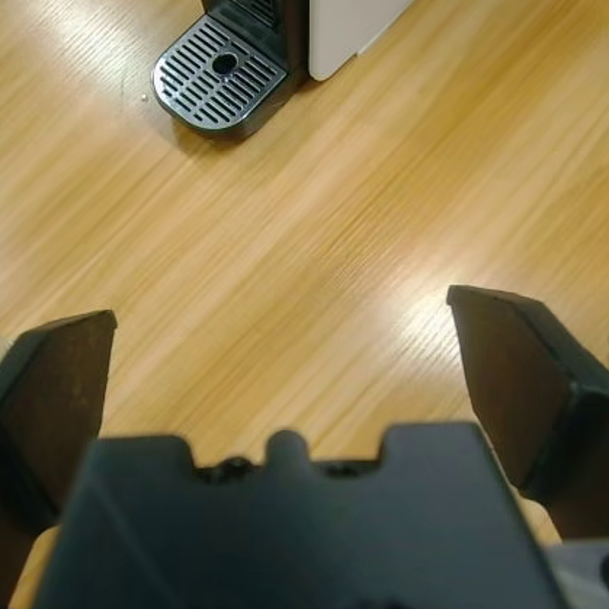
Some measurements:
To fit around the drip grate, the fingers should spread 7.4cm.
The drip grate lies at roughly 30.6cm from the camera.
